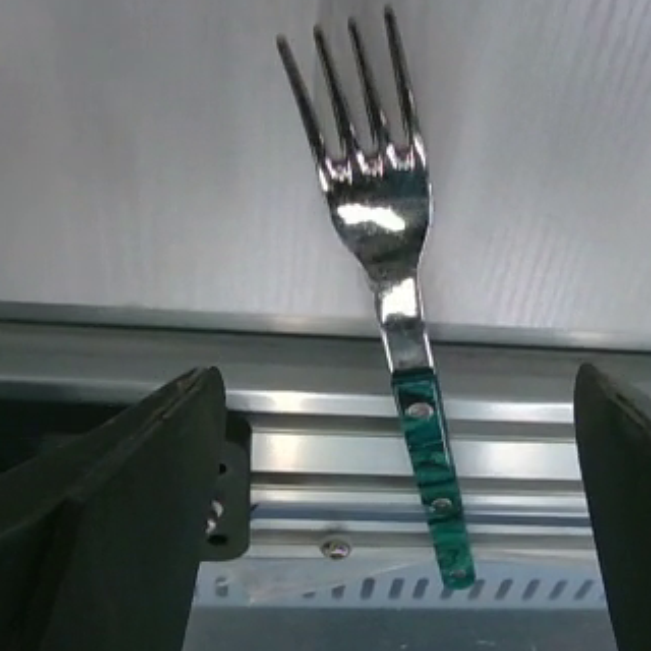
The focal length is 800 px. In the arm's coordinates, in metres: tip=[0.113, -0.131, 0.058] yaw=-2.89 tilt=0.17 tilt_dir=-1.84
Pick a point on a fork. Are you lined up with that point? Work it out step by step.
Fork: pixel (373, 186)
Where the gripper would land: (380, 226)
Offset right in the image ≈ 0.000 m
Offset up in the image ≈ 0.010 m
Image right, in the arm's axes = (cos(yaw), sin(yaw)) = (cos(-2.89), sin(-2.89)) = (-0.969, -0.249)
Image up, in the arm's axes = (-sin(yaw), cos(yaw)) = (0.249, -0.969)
Move = offset right × image right + offset up × image up = 0.000 × (-0.969, -0.249) + 0.010 × (0.249, -0.969) = (0.002, -0.010) m
Target = tip + move = (0.113, -0.131) + (0.002, -0.010) = (0.115, -0.141) m
Distance to move = √(0.002² + (-0.010)²) = 0.010 m
Lined up (within 0.02 m)? 0.010 < 0.02, so yes
